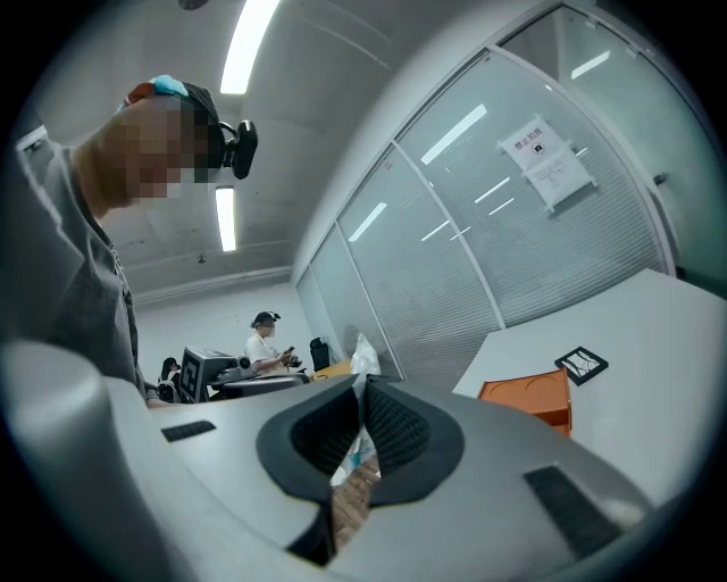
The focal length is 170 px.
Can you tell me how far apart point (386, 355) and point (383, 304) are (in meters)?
0.595

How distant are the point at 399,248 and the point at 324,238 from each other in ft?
4.103

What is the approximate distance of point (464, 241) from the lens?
3.262 feet

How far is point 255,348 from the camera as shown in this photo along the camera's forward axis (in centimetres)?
140.6

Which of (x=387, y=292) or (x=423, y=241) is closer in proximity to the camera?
(x=423, y=241)

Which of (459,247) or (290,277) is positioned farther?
(290,277)

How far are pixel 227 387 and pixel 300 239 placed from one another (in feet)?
10.112

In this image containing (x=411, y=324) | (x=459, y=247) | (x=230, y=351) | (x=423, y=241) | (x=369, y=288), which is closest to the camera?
(x=459, y=247)

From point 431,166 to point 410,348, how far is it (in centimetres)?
151.9

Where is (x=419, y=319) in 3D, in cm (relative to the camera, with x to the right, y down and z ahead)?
(47.9, 26.0, 140.0)

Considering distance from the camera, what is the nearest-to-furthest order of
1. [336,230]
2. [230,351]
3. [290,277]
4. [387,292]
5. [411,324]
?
[411,324]
[387,292]
[336,230]
[230,351]
[290,277]

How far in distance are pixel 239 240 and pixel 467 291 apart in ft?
13.301

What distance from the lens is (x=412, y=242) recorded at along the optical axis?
4.274ft

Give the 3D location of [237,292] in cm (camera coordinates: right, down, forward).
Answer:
(-268.0, 7.7, 322.7)

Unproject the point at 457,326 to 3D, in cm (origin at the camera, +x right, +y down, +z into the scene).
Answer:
(68.7, 27.5, 115.0)

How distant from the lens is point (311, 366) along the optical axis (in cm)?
327.6

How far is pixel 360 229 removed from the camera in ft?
5.675

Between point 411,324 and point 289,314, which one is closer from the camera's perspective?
point 411,324

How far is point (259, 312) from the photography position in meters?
3.275

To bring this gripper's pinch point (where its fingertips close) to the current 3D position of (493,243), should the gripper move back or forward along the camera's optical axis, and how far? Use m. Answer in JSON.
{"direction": "forward", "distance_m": 0.759}

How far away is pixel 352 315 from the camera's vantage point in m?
2.166

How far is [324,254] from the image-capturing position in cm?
239.4

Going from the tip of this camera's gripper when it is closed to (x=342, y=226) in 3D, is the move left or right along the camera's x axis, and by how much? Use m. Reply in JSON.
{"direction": "left", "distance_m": 0.233}

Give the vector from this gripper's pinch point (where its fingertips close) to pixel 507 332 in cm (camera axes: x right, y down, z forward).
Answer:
(83.7, 19.7, 69.9)

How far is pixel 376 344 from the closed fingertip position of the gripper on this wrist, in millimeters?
1903

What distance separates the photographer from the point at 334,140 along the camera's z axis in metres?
1.705

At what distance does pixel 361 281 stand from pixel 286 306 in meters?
2.390
